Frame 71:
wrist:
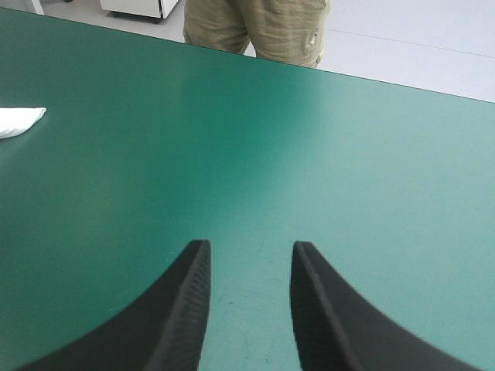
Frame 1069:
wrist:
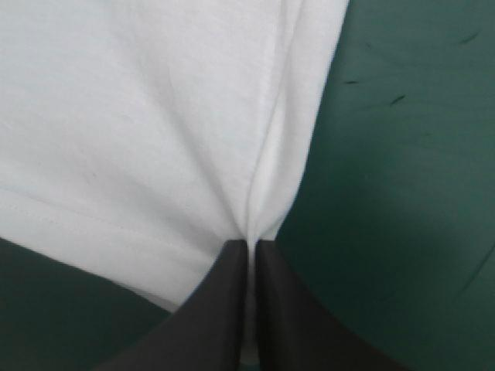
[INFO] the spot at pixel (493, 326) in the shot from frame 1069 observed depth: 0.141 m
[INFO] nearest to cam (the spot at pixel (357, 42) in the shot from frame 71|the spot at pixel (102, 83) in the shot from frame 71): the spot at pixel (102, 83) in the shot from frame 71
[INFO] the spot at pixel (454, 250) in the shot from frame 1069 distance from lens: 0.143 m
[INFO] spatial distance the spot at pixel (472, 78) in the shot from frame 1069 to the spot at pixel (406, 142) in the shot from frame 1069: 0.032 m
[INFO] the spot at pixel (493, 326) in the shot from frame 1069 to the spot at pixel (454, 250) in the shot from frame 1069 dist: 0.031 m
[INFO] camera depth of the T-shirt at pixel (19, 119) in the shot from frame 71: 0.589 m
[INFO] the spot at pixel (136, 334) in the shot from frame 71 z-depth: 0.070 m
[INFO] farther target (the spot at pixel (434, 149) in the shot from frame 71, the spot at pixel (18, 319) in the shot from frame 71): the spot at pixel (434, 149) in the shot from frame 71
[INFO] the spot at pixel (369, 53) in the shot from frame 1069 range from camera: 0.148 m
